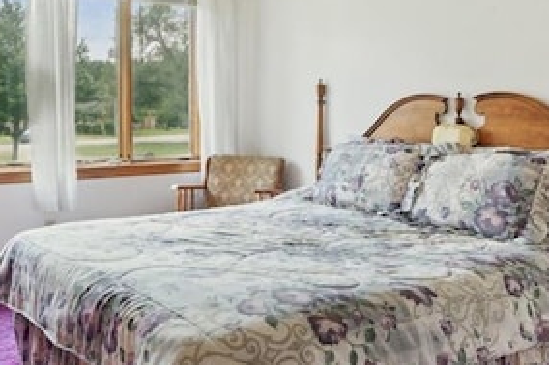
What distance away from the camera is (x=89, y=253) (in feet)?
7.33

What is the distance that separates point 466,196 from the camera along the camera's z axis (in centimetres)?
281

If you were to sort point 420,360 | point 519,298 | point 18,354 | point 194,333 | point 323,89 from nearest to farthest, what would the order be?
point 194,333
point 420,360
point 519,298
point 18,354
point 323,89

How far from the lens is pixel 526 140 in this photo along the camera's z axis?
3160 millimetres

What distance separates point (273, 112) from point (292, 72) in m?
0.39

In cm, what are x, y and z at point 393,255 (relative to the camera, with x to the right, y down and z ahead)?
(44, 27, 237)

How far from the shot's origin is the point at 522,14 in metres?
3.16

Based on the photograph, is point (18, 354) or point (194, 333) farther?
point (18, 354)

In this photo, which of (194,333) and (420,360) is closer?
(194,333)

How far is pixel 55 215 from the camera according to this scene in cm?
405

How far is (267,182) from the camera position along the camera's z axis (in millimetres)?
4453

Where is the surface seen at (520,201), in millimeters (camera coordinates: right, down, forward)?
(1037, 71, 2677)

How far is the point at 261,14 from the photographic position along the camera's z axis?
4797 mm

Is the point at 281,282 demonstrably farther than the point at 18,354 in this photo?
No

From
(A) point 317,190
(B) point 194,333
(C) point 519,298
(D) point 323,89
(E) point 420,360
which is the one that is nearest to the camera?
(B) point 194,333

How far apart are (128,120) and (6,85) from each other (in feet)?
3.15

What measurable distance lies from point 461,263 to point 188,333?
115cm

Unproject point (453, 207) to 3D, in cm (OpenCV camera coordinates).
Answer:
(80, 10, 284)

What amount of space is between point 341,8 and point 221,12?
1074 millimetres

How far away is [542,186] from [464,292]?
0.88m

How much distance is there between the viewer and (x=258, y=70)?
4887 mm

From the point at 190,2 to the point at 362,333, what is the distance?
11.7 ft

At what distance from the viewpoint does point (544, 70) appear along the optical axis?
10.2 feet
